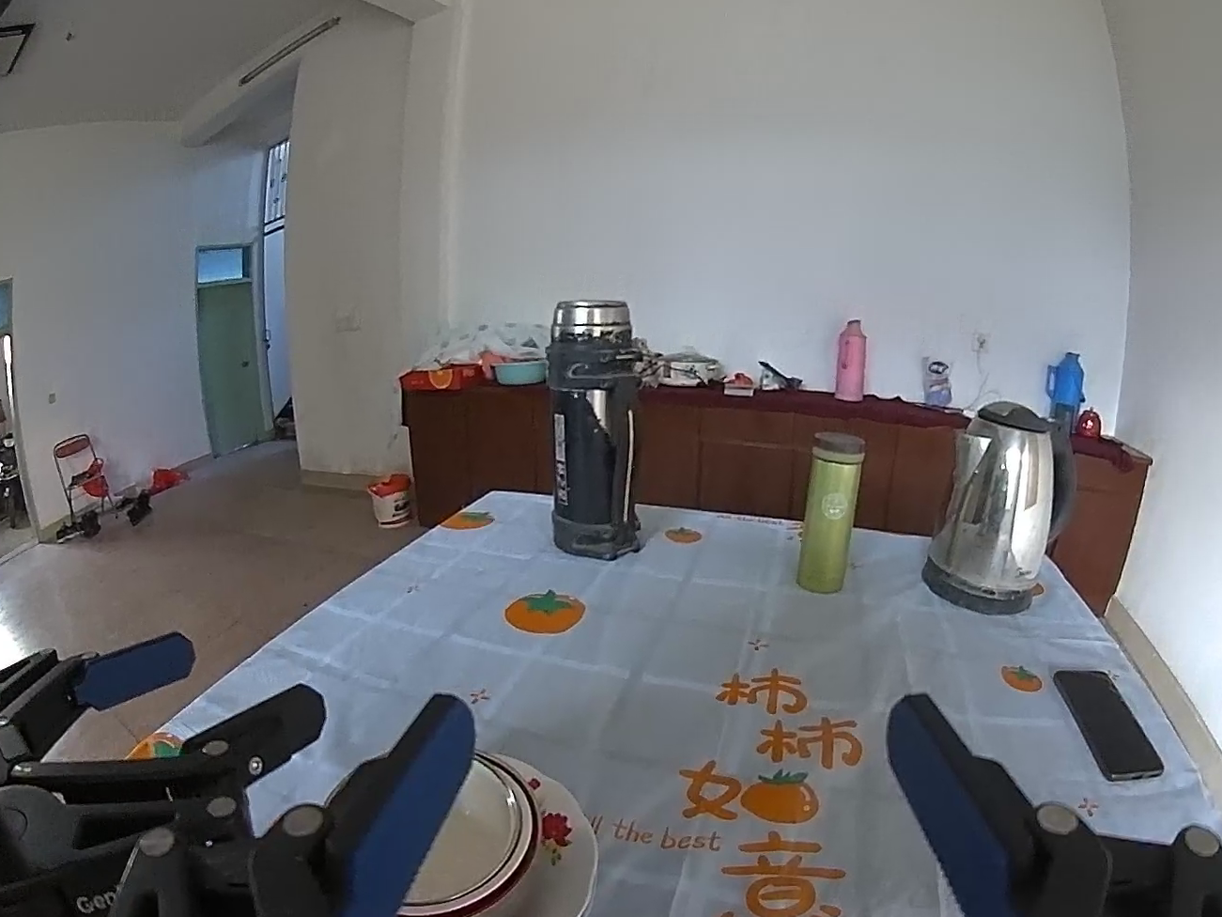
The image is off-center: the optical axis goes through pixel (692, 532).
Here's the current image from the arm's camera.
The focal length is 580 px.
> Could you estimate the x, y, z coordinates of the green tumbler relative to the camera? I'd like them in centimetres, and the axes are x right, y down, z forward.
(17.9, -10.6, 62.3)
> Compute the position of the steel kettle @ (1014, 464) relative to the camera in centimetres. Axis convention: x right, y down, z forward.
(40.0, -9.6, 59.5)
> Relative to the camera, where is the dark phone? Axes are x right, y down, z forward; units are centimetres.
(40.8, 17.7, 40.1)
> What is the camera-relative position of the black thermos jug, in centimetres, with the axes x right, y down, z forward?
(-10.2, -22.4, 66.0)
